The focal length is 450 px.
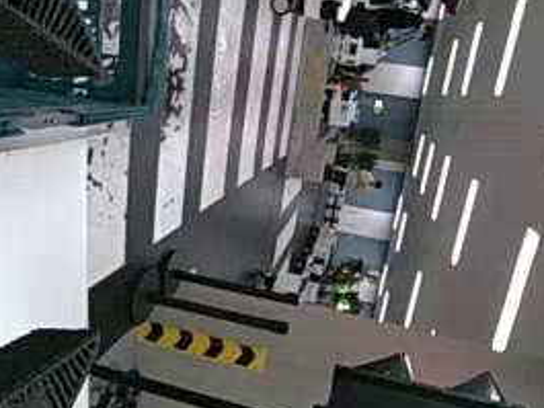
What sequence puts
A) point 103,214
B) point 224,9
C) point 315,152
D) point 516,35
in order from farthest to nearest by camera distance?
point 315,152, point 516,35, point 224,9, point 103,214

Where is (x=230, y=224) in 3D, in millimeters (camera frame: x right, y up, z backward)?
(-397, -197, -4293)

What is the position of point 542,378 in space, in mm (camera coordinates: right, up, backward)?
(1673, -1080, -2749)

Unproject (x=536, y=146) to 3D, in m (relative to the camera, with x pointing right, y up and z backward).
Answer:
(2.525, 0.550, -4.249)

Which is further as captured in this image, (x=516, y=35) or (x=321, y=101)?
(x=321, y=101)

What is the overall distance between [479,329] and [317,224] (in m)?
8.756

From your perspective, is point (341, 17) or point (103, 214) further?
point (341, 17)

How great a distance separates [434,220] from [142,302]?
6.970 metres

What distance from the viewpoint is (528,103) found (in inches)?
184.95

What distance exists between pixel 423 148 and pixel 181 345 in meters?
10.371

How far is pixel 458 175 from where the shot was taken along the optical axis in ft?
24.059

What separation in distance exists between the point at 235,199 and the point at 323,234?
8.629 meters

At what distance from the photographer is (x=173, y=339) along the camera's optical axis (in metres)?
2.614

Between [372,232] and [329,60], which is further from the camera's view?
[372,232]

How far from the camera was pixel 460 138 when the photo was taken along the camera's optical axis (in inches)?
300.98

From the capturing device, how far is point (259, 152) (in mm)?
4834

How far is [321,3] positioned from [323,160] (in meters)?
3.173

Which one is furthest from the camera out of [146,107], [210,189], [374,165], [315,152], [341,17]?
[374,165]

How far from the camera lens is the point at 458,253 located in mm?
6294

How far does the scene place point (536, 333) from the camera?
3.492 meters

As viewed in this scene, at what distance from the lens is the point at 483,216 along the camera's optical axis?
18.163ft

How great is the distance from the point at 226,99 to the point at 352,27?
240.57 inches

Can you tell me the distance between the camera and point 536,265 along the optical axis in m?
3.736
